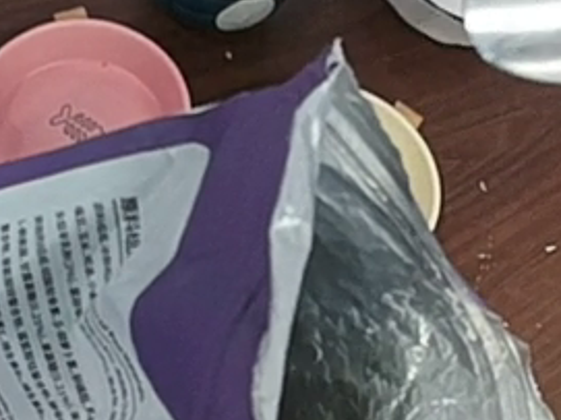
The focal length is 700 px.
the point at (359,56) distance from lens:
20.4 inches.
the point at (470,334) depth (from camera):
6.1 inches.
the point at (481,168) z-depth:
19.7 inches.
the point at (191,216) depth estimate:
6.5 inches.
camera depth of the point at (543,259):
18.9 inches.
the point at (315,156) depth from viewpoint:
5.7 inches.
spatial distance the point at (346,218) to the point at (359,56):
15.2 inches.
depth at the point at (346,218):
6.0 inches.
